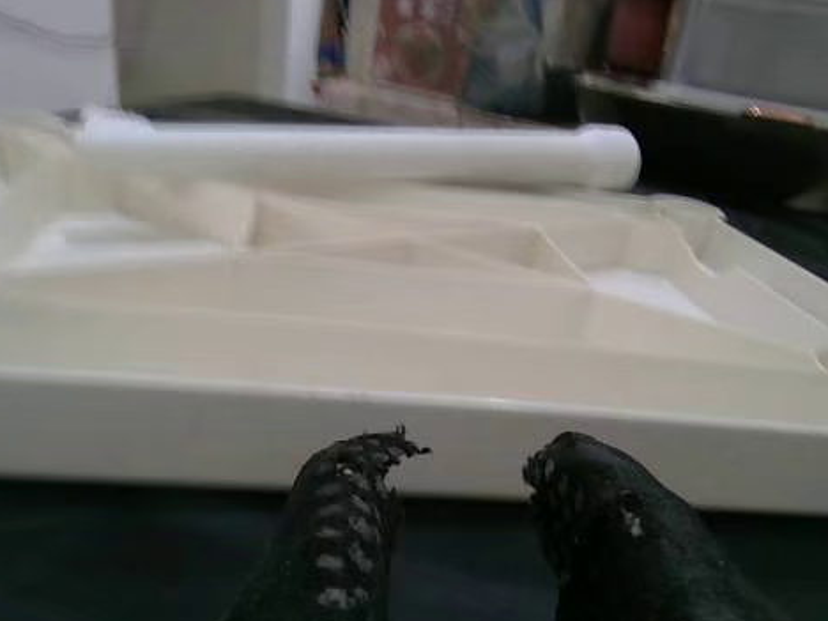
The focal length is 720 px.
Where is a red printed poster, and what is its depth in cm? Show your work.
Location: (418, 48)
Endpoints: (375, 45), (466, 45)
Size in the image = 466 - 375 = 91 px
Actual size: about 14.1 cm
Depth = focal length * actual size / size in the image = 720 * 14.1 / 91 = 111.6 cm
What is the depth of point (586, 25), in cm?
103.1
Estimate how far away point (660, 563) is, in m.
0.066
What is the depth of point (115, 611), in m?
0.164
